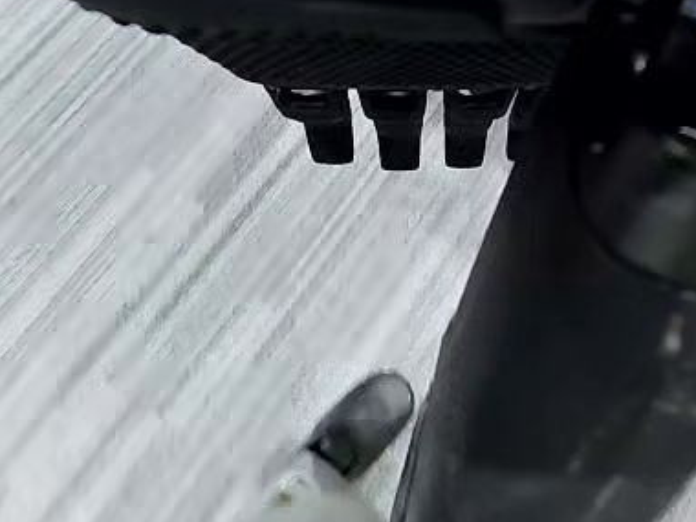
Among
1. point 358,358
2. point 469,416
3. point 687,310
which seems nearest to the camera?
point 687,310

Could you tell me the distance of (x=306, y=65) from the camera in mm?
85

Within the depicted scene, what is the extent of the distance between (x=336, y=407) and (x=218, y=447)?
0.12m

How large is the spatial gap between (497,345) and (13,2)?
0.89m

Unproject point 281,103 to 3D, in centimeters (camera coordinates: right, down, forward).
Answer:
(-1.6, -3.8, 13.6)

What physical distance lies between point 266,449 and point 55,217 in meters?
0.35

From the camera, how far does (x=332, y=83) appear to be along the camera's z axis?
94 mm

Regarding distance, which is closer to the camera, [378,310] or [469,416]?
[469,416]

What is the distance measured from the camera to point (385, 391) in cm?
59.9

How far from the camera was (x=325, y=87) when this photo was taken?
3.86 inches

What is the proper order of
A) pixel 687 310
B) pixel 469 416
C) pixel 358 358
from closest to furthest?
1. pixel 687 310
2. pixel 469 416
3. pixel 358 358

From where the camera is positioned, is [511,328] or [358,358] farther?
[358,358]

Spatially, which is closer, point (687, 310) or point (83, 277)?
point (687, 310)

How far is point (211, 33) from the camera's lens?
0.07 metres

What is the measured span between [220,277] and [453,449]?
596 mm

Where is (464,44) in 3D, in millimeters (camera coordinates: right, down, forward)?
(15, -28, 70)

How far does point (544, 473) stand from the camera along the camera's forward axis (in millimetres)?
67

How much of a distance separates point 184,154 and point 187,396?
0.28m

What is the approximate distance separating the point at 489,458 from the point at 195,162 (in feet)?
2.17

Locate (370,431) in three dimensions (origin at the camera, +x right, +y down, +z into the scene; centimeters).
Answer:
(2.6, 17.7, 58.8)

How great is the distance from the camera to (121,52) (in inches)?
28.86

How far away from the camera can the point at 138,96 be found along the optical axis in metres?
0.72

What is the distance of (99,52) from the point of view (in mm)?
736
